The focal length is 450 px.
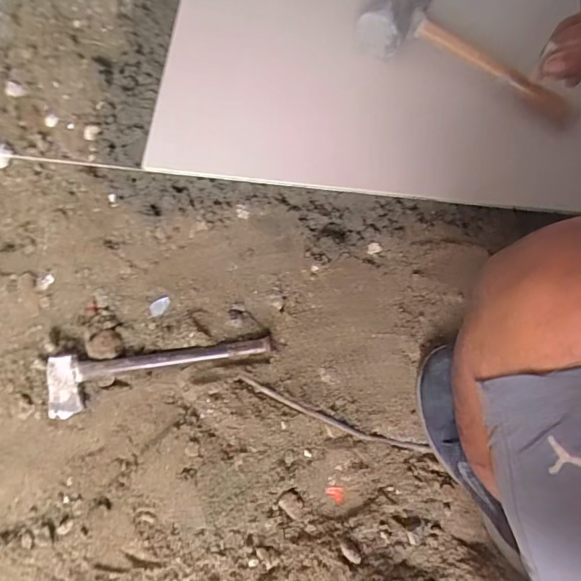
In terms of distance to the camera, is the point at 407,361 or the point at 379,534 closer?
the point at 379,534

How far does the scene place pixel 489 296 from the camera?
0.250 meters

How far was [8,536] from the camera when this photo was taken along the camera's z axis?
1.713ft

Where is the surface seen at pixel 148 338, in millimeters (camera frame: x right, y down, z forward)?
(-180, 61, 569)

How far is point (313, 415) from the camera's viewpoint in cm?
54.9

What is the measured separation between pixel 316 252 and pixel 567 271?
0.417 meters

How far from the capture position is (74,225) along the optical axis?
61.8cm

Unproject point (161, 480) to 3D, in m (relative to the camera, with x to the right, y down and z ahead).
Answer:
(-0.150, 0.220, 0.520)

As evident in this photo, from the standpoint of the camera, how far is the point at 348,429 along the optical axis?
1.787ft

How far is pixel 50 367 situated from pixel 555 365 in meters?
0.536

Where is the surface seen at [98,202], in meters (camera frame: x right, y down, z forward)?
(-0.275, -0.126, 0.641)

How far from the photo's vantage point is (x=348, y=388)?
1.851 ft

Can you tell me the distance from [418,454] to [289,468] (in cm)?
15.5

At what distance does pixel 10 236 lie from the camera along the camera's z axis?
2.060 feet

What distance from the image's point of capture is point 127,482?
521 mm

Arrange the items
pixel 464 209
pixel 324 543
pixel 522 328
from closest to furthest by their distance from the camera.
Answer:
pixel 522 328 → pixel 324 543 → pixel 464 209

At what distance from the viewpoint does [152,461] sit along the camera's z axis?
523 millimetres

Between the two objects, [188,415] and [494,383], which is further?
[188,415]

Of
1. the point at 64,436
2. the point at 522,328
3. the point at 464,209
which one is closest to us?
the point at 522,328

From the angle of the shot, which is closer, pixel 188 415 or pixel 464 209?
pixel 188 415

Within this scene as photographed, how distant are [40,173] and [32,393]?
0.311 m

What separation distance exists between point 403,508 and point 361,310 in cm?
24.1

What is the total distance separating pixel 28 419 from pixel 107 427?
9.7 centimetres
